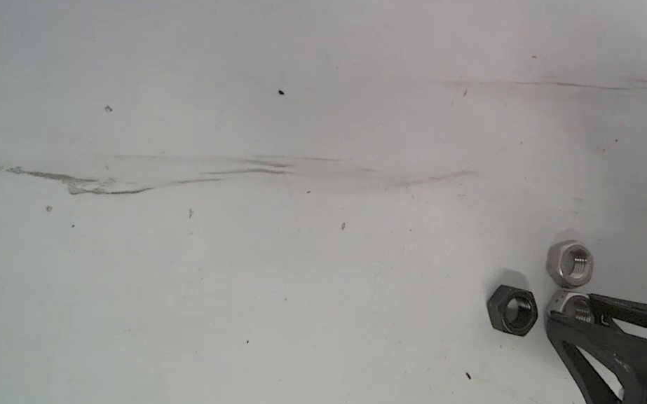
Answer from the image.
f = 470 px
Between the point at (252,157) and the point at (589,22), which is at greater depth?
The point at (589,22).
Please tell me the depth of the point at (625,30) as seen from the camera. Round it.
0.28m.
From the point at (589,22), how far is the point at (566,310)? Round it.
0.17m.
